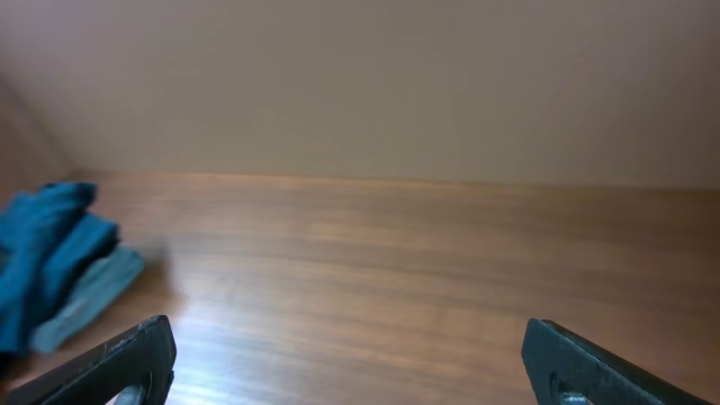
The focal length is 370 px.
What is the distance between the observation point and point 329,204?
0.737 metres

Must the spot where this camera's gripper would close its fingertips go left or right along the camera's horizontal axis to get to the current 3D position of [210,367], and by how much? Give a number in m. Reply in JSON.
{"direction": "left", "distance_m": 0.208}

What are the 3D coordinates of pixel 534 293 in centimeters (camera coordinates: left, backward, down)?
(-26.2, -53.3, 13.5)

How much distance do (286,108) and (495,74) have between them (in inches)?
14.73

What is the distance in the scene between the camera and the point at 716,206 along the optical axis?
60.0cm

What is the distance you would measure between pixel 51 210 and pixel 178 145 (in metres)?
0.324

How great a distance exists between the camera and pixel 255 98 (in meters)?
0.697

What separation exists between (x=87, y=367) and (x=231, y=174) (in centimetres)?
84.3

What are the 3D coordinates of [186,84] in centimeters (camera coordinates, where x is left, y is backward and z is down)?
(33.4, -71.1, -22.8)

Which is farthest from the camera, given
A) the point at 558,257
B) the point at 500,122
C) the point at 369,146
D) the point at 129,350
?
the point at 369,146

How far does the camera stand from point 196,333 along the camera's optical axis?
0.563 metres

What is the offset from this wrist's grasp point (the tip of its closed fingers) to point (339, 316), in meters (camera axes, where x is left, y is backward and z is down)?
(0.026, -0.455, 0.139)

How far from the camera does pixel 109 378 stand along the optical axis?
0.069 metres

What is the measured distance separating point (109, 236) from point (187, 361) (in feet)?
0.754

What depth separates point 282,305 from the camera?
0.579m

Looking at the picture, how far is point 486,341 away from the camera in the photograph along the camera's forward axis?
1.613 ft

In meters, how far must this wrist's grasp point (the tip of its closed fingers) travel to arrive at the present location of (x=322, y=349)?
0.458

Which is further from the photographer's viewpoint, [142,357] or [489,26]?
[489,26]

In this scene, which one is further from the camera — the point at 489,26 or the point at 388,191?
the point at 388,191

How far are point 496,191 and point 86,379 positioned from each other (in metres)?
0.710

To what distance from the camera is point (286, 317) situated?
0.561 metres

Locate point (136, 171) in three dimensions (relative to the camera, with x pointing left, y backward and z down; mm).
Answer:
(567, -935, -77)

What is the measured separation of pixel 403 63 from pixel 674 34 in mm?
358

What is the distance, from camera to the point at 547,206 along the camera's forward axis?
65.3 centimetres

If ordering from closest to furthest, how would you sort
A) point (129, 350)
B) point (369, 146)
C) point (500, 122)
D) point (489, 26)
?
point (129, 350) → point (489, 26) → point (500, 122) → point (369, 146)

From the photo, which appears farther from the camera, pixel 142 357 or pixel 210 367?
pixel 210 367

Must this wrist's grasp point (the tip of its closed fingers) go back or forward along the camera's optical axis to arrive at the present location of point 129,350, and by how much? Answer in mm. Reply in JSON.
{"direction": "back", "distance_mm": 20}
